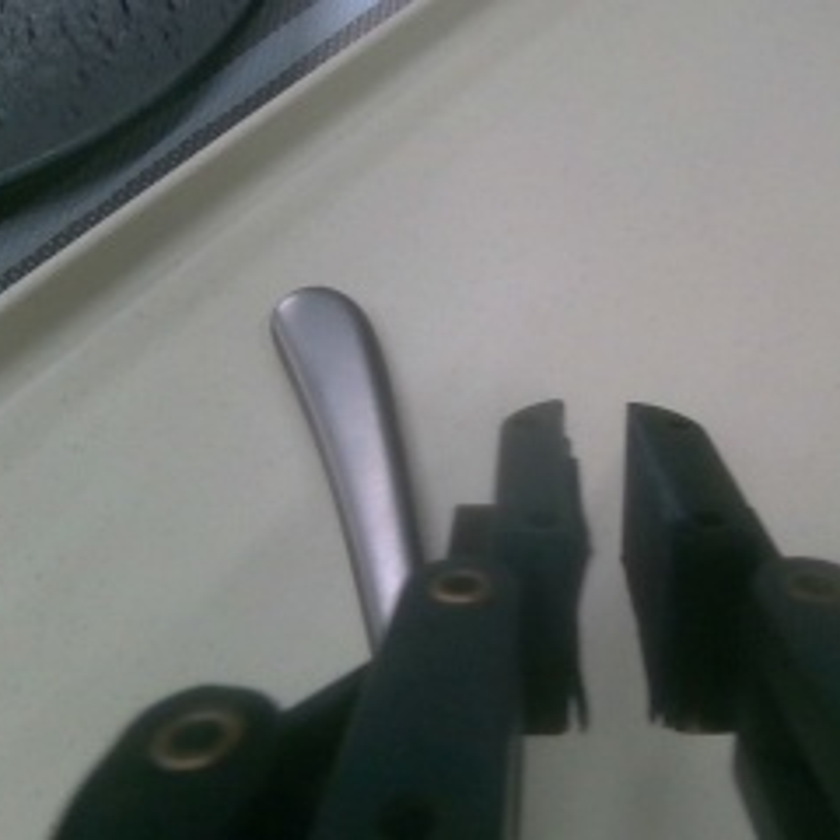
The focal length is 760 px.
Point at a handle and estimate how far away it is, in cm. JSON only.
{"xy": [351, 435], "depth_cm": 14.1}
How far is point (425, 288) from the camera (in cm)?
15.7
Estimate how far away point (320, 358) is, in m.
0.147
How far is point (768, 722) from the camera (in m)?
0.068
